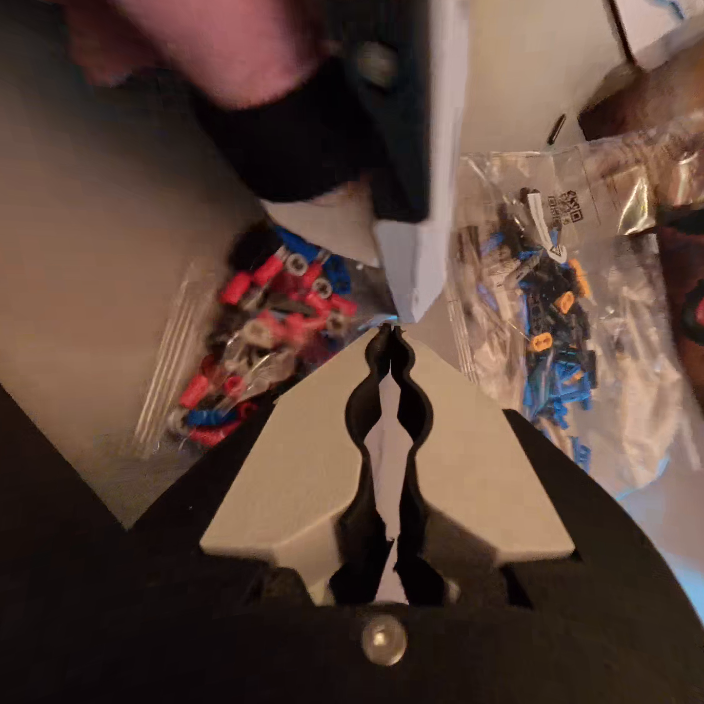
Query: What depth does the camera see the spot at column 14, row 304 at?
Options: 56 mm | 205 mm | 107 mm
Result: 107 mm
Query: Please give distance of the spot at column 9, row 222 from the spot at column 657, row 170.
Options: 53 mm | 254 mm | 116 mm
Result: 254 mm
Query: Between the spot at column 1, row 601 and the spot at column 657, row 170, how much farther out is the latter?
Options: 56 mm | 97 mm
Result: 97 mm
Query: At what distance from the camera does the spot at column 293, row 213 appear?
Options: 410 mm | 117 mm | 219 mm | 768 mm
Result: 117 mm
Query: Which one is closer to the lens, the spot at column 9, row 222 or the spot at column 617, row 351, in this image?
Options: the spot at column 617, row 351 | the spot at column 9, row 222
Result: the spot at column 9, row 222
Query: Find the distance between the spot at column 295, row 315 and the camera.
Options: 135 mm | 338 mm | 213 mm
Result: 135 mm
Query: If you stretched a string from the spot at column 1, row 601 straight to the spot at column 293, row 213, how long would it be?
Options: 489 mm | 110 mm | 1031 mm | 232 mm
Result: 110 mm
